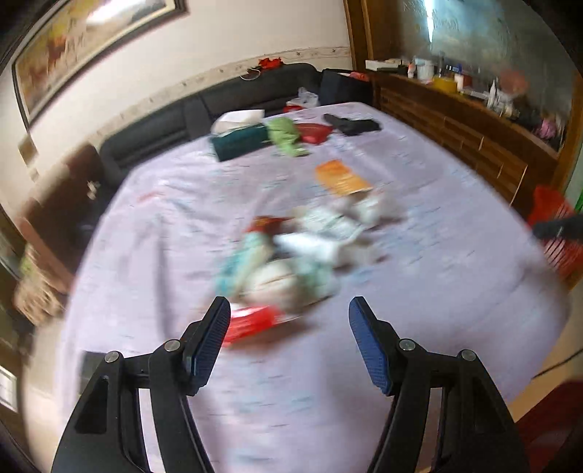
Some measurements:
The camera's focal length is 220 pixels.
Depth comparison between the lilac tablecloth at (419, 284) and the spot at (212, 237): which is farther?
spot at (212, 237)
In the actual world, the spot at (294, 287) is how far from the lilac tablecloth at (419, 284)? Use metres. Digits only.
0.149
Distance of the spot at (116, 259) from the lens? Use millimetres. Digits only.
342
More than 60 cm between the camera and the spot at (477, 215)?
Nope.
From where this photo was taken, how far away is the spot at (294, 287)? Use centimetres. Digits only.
20.8
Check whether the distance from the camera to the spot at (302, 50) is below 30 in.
Nope.
